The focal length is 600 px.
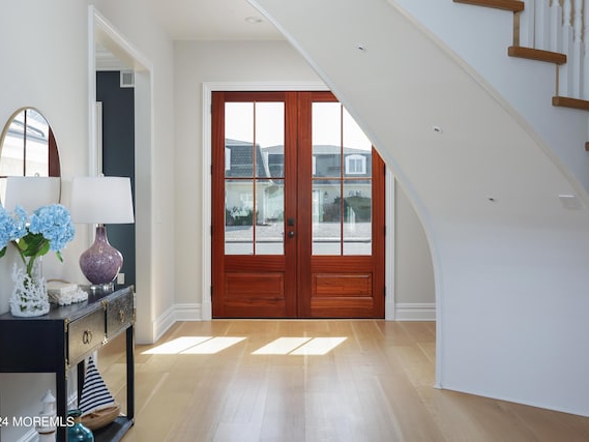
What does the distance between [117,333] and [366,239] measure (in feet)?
11.2

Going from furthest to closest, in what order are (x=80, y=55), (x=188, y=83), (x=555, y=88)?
(x=188, y=83), (x=80, y=55), (x=555, y=88)

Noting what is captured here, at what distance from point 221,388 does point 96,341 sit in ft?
4.14

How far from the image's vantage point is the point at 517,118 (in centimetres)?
262

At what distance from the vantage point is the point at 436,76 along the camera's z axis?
272 cm

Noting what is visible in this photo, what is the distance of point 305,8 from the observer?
2968 mm

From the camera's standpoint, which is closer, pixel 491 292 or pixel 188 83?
pixel 491 292

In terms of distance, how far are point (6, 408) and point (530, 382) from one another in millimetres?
2647

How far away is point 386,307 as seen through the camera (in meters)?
5.83

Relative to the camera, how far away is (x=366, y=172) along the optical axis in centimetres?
586

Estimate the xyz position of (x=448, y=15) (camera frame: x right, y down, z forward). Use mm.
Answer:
(647, -864, 2488)

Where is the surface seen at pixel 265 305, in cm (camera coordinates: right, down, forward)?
(-29, 84, 588)

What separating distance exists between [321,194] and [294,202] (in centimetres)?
28

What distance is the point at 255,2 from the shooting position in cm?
309

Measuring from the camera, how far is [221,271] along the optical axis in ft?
19.2

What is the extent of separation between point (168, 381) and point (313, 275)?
2322mm

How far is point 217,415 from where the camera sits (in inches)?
125

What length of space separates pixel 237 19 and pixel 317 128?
1311 millimetres

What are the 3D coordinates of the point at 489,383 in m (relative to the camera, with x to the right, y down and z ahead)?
(1.14, 0.95, 3.46)

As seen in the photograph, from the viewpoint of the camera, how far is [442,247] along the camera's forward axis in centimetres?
358

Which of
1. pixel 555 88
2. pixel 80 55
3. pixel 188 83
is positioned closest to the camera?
pixel 555 88

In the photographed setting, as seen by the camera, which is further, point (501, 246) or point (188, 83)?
point (188, 83)

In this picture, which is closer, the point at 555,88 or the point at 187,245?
the point at 555,88
